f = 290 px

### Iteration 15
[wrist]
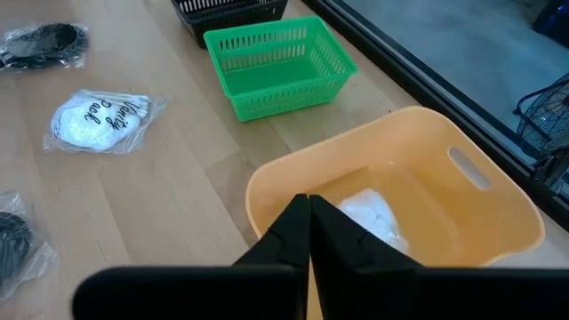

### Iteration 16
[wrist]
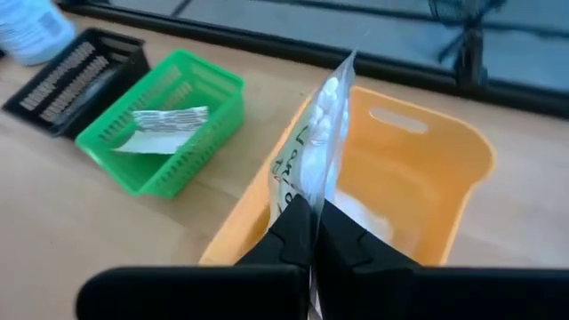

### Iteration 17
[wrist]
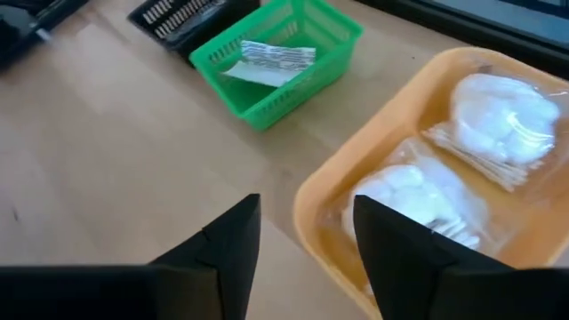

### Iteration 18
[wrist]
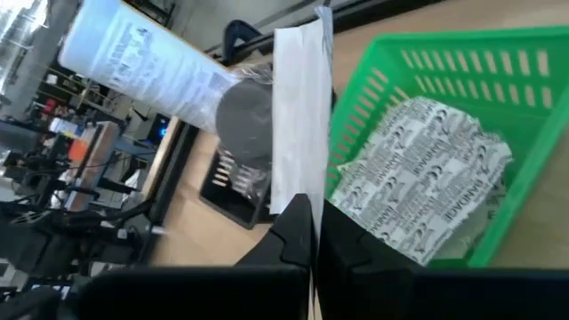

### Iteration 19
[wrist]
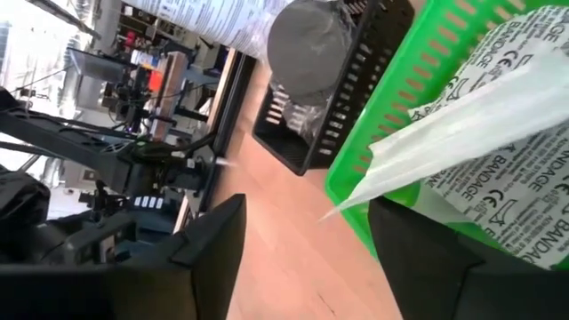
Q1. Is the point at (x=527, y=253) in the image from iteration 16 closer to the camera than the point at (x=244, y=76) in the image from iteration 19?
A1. yes

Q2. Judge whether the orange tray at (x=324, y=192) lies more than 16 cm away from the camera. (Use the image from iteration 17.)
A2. yes

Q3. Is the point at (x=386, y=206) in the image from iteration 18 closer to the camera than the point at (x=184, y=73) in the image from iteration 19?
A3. yes

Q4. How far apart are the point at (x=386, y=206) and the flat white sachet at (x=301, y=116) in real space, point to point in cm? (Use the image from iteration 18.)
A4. 9.6

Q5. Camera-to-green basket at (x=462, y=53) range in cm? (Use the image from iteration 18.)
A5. 15.7

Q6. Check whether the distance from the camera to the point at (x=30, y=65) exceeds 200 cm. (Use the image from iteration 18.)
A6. yes

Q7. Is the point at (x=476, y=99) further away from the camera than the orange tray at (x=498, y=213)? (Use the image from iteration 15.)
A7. yes

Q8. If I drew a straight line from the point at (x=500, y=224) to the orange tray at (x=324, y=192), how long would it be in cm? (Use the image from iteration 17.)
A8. 14.5

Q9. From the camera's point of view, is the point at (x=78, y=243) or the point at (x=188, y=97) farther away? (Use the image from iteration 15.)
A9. point at (x=188, y=97)

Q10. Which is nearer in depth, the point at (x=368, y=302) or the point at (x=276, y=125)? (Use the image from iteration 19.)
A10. point at (x=368, y=302)

